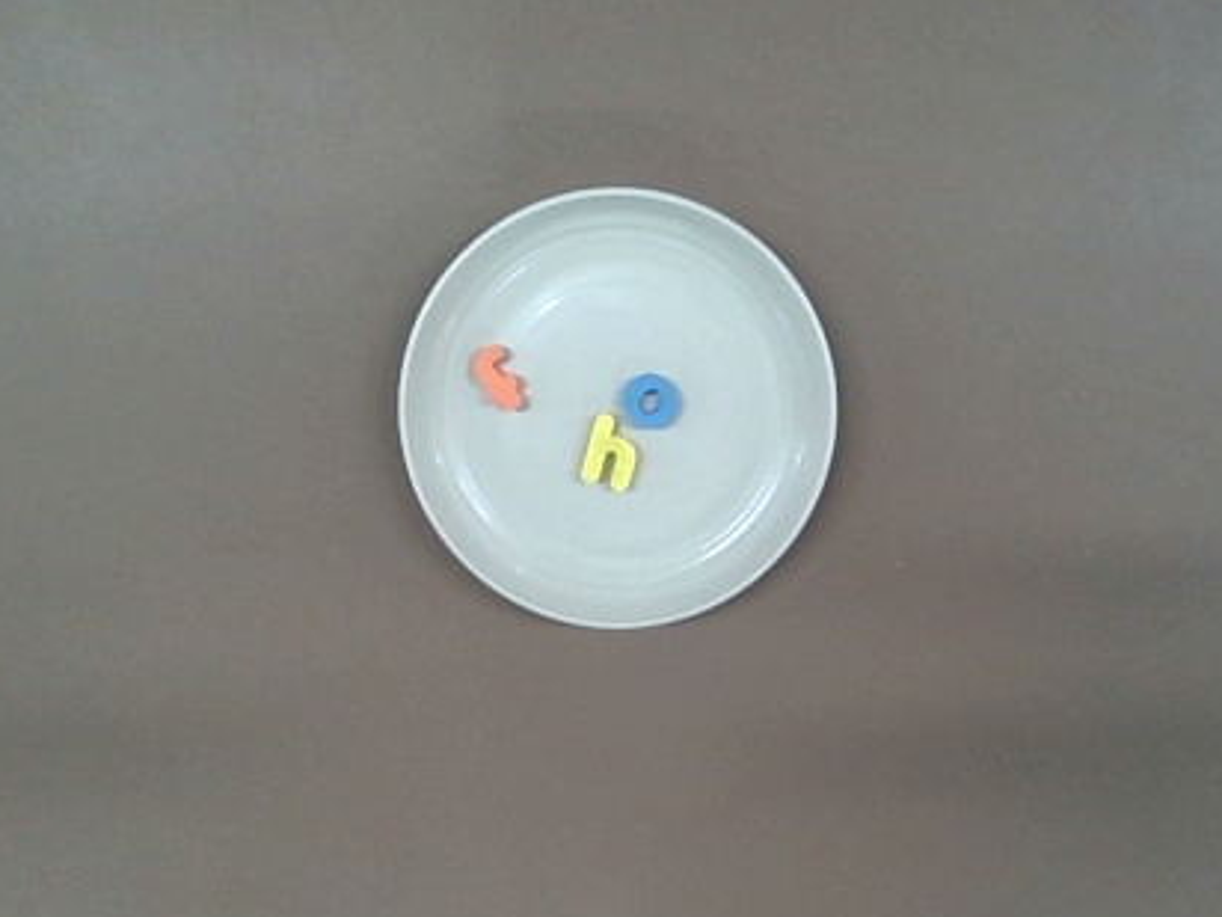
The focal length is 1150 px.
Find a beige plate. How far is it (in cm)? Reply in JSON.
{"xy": [695, 550], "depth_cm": 55.6}
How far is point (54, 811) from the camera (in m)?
0.605
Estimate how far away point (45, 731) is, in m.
0.593
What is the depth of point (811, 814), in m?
0.600
